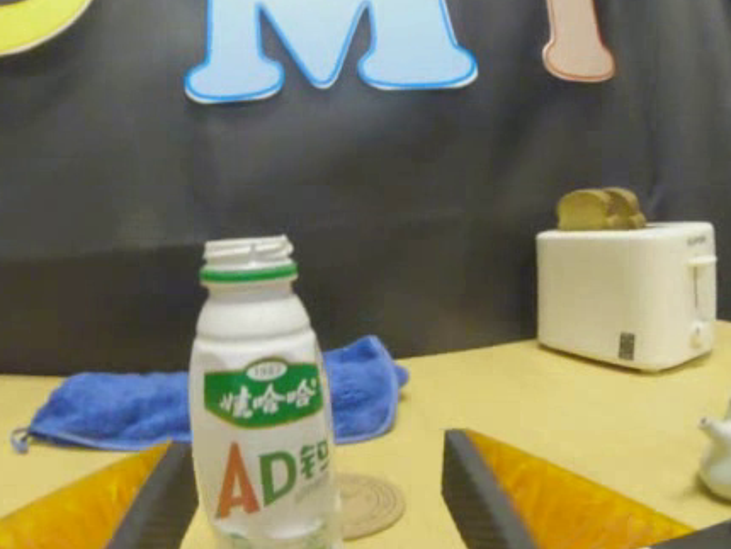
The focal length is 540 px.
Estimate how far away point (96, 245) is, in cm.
62.7
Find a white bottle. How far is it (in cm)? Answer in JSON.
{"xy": [260, 400], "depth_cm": 20.0}
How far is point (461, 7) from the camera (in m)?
0.674
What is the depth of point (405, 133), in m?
0.654
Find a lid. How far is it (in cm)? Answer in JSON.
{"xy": [245, 260], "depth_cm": 21.2}
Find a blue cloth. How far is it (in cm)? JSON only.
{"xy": [109, 408], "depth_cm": 44.1}
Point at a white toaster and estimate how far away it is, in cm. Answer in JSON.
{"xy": [623, 277], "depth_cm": 50.1}
